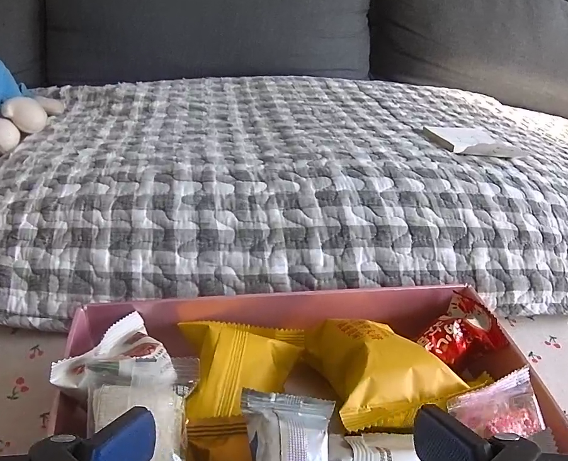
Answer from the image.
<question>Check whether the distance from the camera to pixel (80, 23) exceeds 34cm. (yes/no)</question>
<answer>yes</answer>
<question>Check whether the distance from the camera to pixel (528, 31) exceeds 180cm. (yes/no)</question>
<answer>no</answer>
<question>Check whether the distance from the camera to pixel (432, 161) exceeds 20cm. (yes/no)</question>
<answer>yes</answer>
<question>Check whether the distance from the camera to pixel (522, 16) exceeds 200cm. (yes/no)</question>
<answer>no</answer>
